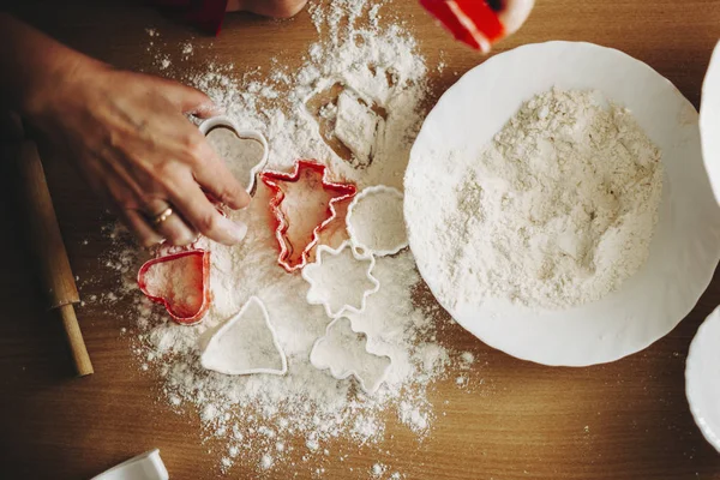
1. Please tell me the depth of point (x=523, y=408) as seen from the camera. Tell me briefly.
Point (x=523, y=408) has a depth from the camera of 0.713m.
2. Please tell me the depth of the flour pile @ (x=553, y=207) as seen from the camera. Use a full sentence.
The flour pile @ (x=553, y=207) has a depth from the camera of 0.689m.
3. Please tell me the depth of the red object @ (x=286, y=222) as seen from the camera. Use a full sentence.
The red object @ (x=286, y=222) has a depth from the camera of 0.723m.
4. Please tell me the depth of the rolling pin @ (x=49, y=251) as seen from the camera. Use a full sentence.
The rolling pin @ (x=49, y=251) has a depth from the camera of 0.706m.
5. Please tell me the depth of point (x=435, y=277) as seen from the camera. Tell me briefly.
Point (x=435, y=277) has a depth from the camera of 0.688m.
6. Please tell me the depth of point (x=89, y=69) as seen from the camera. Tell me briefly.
Point (x=89, y=69) has a depth from the camera of 0.654m.
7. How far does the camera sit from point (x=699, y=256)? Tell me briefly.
Judging by eye, point (x=699, y=256) is 0.675m from the camera.
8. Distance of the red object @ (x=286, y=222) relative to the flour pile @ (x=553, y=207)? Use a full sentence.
The estimated distance from the red object @ (x=286, y=222) to the flour pile @ (x=553, y=207) is 0.206m.
